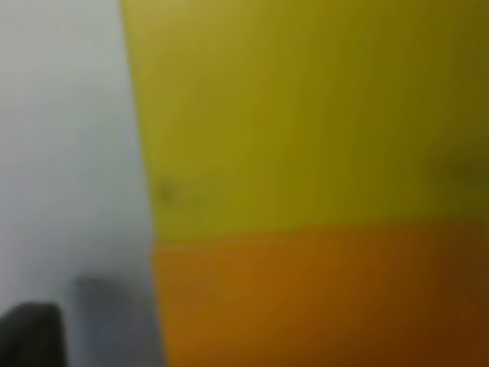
Input: gripper to the matte orange cube move?? left right up down fwd back
(Unit: cm)
Output: left: 0.2, up: 1.1 and back: 1.3
